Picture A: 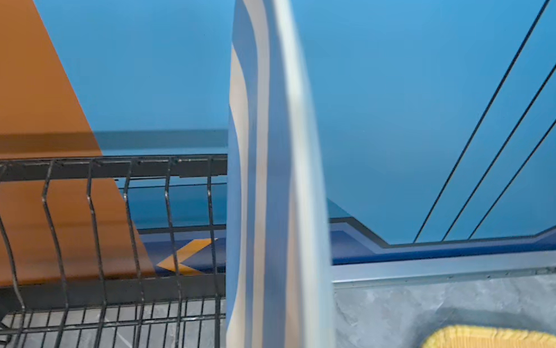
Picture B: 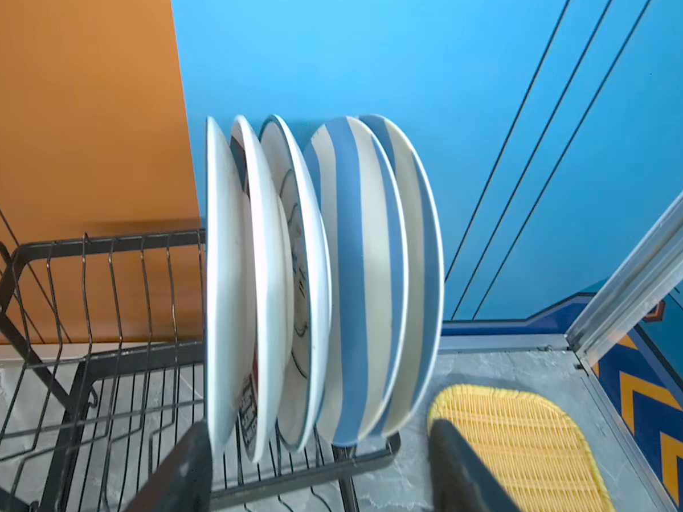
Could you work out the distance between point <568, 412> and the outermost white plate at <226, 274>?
Estimated: 57.9 cm.
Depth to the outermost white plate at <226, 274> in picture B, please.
That's 16.4 cm.
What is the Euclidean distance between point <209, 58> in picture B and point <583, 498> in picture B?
That's roughly 59.5 cm.
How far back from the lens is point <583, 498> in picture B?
Its depth is about 48.2 cm.
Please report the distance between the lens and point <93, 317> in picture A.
41.5 cm or so.
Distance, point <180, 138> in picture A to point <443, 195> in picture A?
Somewhere around 28.1 cm.
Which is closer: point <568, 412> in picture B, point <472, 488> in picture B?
point <472, 488> in picture B
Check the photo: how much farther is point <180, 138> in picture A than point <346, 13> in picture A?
Something like 6.4 cm.
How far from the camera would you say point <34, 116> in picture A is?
That's 28.5 cm.
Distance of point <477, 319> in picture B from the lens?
Roughly 63.3 cm from the viewpoint.
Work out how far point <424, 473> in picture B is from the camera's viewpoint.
Point <424, 473> in picture B sits about 48.9 cm away.
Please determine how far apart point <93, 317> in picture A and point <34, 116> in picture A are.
About 22.8 cm.
